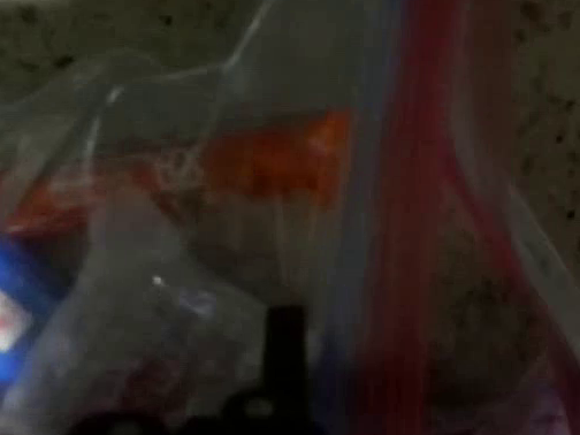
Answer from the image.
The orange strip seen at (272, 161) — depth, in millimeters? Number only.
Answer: 199
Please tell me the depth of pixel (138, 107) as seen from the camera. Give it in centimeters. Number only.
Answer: 21.0
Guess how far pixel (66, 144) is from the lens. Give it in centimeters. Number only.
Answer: 21.3
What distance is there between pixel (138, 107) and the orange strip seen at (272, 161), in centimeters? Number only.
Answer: 3.7
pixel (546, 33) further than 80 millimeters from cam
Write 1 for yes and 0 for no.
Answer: 1
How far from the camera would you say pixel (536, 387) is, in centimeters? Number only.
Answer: 18.6
